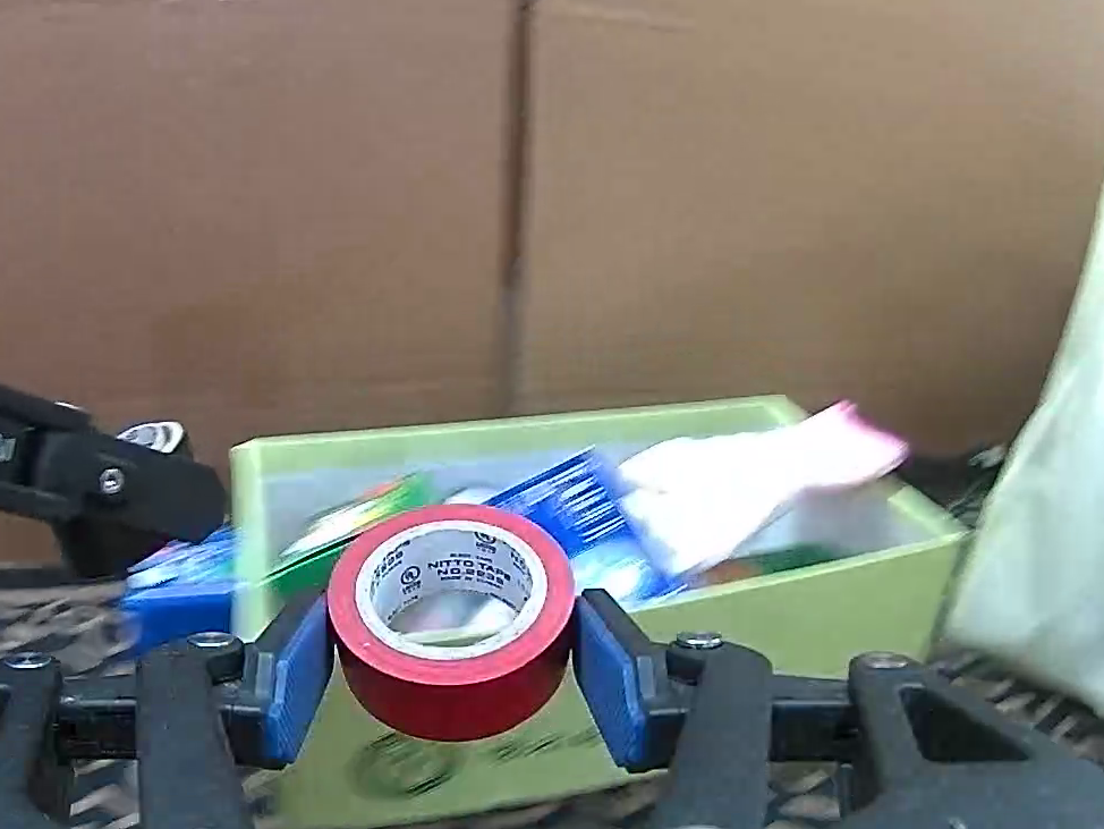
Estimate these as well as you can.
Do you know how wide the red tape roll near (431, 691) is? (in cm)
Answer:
3.4
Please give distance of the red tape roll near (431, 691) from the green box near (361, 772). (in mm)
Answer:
163
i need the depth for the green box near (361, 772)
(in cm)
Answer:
25.0
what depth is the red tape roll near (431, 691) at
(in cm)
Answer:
11.1
